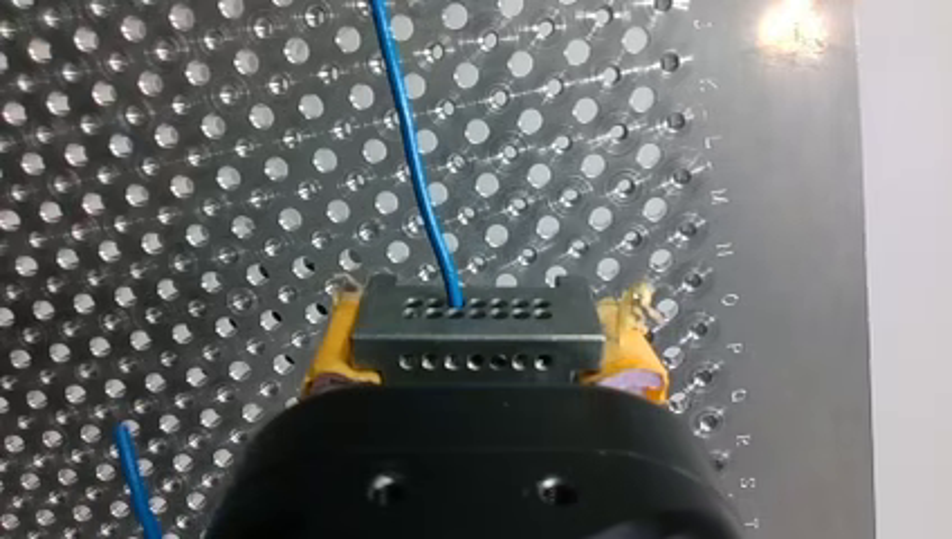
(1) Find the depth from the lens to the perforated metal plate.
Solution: 10.7 inches.
